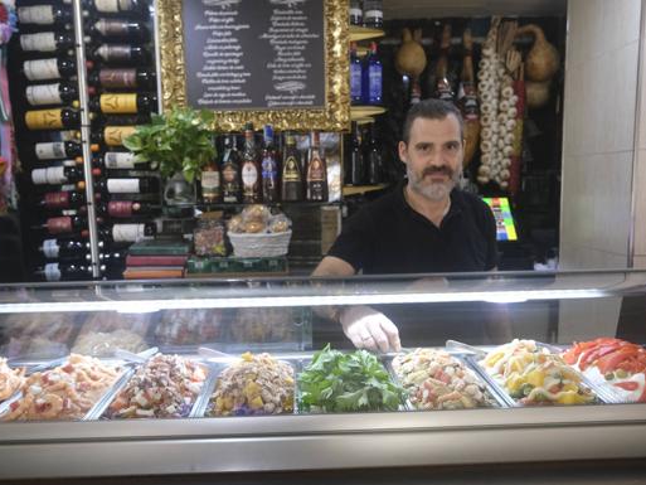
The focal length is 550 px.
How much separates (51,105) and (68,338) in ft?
8.77

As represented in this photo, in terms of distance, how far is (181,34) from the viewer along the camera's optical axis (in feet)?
10.9

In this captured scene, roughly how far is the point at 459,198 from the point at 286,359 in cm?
118

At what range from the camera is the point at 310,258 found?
319 cm

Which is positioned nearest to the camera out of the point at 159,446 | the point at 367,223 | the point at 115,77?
the point at 159,446

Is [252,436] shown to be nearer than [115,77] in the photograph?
Yes

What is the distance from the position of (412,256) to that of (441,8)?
81.1 inches

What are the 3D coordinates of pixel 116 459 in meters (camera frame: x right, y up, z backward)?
(-0.40, -0.42, -1.04)

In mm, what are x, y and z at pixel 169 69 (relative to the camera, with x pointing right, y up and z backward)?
(-936, 1051, -3322)

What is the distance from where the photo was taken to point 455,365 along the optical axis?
1576 millimetres

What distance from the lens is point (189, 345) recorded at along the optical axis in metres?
1.68

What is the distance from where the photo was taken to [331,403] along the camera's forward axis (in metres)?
1.34

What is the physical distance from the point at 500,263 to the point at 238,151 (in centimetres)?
189

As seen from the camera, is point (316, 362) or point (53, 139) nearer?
point (316, 362)

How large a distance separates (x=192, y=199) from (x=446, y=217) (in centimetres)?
148

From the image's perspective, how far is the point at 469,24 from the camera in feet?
12.5

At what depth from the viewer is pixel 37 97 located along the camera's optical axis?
3.65m

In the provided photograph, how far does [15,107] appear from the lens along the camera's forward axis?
12.5ft

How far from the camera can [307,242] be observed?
3208 millimetres

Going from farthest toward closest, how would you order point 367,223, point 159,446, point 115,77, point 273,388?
point 115,77, point 367,223, point 273,388, point 159,446

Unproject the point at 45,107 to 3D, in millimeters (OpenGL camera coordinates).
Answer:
(-1936, 942, -3795)

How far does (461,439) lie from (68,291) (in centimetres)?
111
